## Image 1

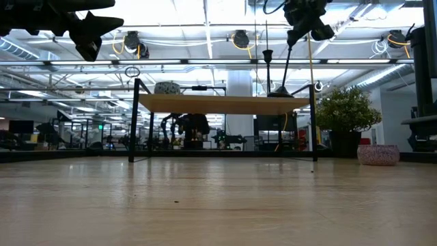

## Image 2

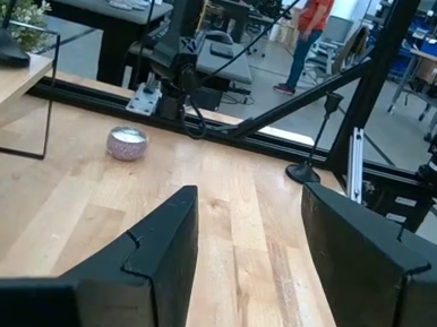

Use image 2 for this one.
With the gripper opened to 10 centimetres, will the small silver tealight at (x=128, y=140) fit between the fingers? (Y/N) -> Y
